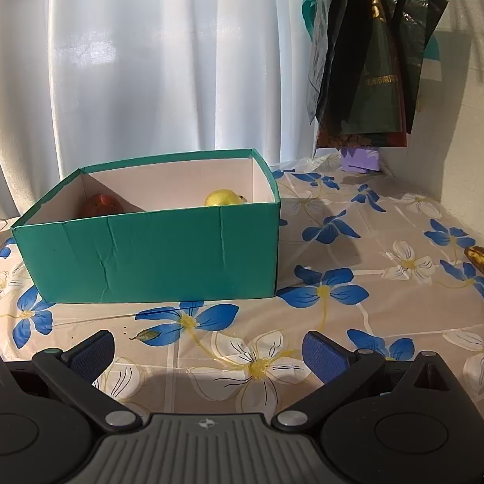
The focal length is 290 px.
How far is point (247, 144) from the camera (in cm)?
60.8
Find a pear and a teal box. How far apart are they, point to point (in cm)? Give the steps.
Pear: at (223, 196), depth ≈ 39.7 cm
Teal box: at (171, 248), depth ≈ 27.2 cm
Offset across the image ≈ 9.6 cm
Depth offset = 39.7 - 27.2 = 12.5 cm
Straight-line distance = √(offset across the image² + depth offset²) = √(9.6² + 12.5²) = 15.8 cm
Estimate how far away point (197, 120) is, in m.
0.56
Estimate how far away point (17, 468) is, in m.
0.03
